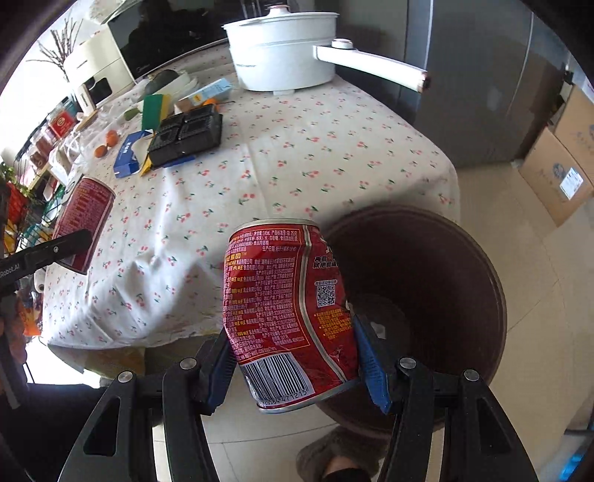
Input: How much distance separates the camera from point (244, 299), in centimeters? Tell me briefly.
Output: Somewhere near 9.0 cm.
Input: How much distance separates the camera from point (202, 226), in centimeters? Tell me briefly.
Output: Somewhere near 22.7 cm.
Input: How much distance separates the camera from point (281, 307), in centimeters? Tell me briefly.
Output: Somewhere near 9.2 cm.
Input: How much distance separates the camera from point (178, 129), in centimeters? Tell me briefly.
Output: Somewhere near 26.2 cm.
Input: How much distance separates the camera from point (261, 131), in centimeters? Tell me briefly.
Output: Somewhere near 30.4 cm.
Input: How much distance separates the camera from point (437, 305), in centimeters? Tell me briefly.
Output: Somewhere near 32.0 cm.
